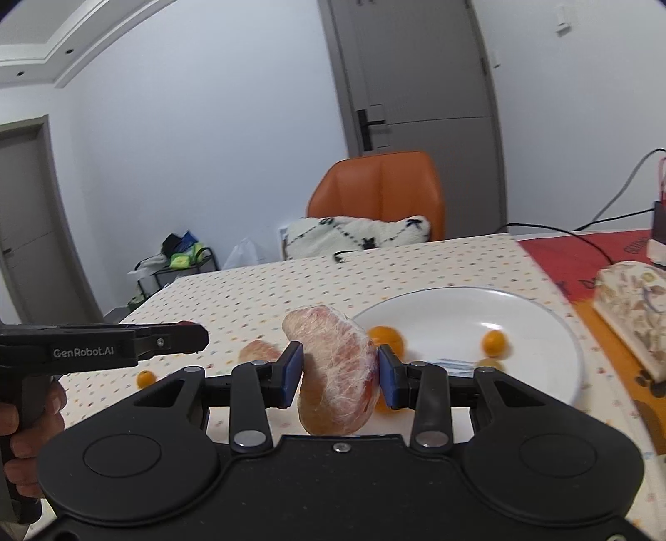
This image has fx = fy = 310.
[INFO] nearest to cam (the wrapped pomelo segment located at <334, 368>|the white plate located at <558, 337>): wrapped pomelo segment
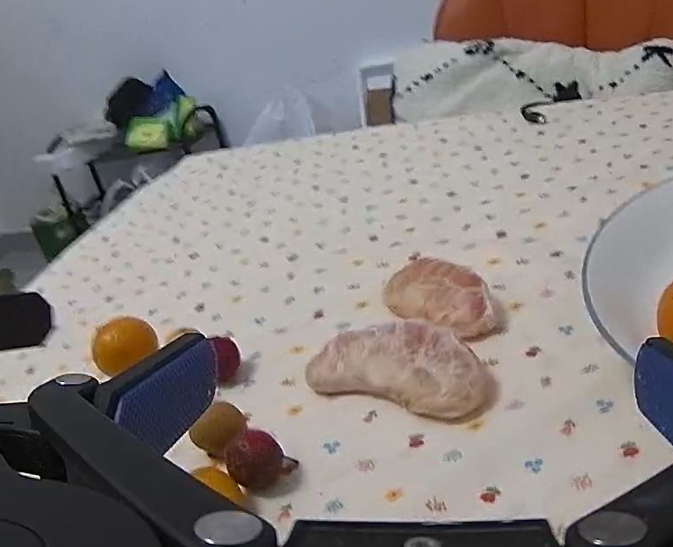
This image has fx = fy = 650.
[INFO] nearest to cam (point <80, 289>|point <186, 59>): point <80, 289>
